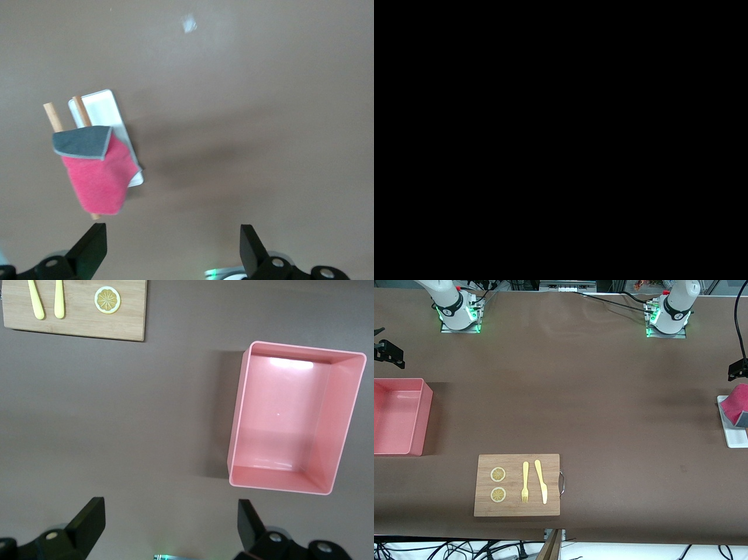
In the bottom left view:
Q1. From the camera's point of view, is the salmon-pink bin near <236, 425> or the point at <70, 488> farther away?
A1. the point at <70, 488>

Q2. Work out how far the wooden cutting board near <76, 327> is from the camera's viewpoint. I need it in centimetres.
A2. 53.1 cm

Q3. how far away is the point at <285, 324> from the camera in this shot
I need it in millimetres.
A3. 536 mm

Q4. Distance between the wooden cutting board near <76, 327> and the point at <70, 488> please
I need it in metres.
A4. 0.429 m

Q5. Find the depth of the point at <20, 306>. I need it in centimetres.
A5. 52.2 cm

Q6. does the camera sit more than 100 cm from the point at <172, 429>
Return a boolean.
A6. false

